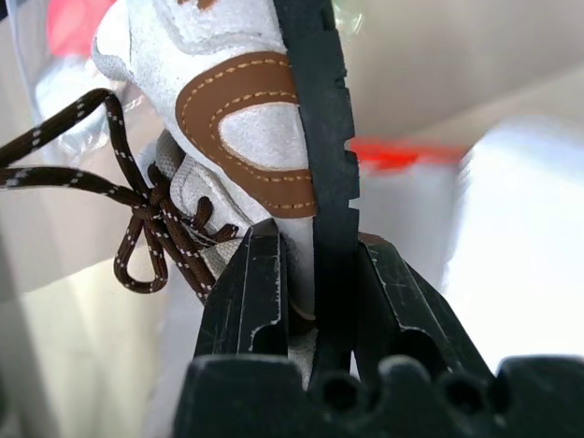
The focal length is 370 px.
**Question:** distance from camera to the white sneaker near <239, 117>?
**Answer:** 71 mm

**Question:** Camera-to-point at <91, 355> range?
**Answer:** 338 mm

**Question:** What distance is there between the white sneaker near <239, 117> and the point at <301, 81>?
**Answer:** 13 mm

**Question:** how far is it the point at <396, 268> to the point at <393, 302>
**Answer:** 10 mm

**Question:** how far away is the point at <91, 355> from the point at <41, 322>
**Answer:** 80 mm

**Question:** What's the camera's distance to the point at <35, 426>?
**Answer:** 348 mm

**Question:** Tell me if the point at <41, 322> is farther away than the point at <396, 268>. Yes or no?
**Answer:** Yes

